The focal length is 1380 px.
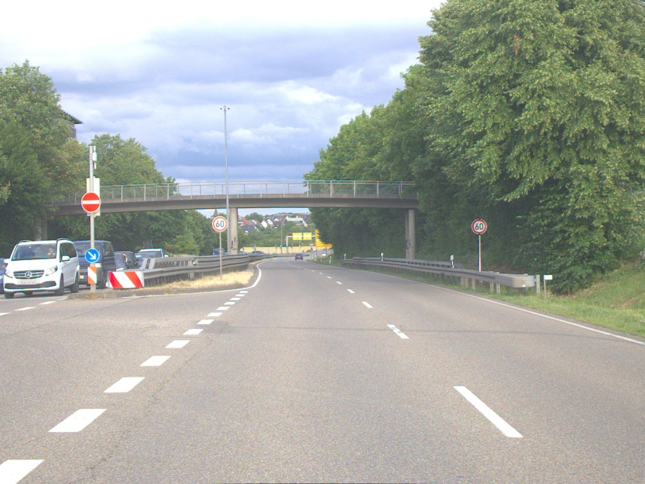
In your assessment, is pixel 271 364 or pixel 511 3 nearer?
pixel 271 364

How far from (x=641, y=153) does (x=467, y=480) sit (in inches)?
1470

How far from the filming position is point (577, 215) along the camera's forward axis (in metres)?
45.7

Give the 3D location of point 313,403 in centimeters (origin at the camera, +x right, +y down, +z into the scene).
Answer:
(-9, 155, 1340)

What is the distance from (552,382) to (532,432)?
14.3 feet

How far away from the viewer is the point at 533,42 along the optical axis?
147ft

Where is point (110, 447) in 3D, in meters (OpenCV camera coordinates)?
(-1.63, 1.57, 10.63)

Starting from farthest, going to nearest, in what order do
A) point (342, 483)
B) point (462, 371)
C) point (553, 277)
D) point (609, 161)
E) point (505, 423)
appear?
point (553, 277)
point (609, 161)
point (462, 371)
point (505, 423)
point (342, 483)

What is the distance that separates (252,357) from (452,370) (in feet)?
9.94

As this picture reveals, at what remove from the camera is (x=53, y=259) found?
4583 cm

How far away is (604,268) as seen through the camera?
4544cm

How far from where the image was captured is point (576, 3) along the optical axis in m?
49.7

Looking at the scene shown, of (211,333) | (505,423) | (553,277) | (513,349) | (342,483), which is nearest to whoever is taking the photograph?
(342,483)

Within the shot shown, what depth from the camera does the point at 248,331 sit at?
24191mm

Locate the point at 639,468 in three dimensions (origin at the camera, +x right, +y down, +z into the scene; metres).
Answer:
(2.21, 1.57, 9.65)

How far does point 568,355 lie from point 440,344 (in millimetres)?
2697

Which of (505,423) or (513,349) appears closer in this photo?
(505,423)

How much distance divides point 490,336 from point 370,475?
14241 millimetres

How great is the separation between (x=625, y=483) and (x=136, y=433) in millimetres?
4201

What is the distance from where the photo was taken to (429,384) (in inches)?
600

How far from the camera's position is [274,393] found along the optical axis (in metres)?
14.2

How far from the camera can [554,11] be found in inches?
1778

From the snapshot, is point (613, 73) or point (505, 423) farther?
point (613, 73)
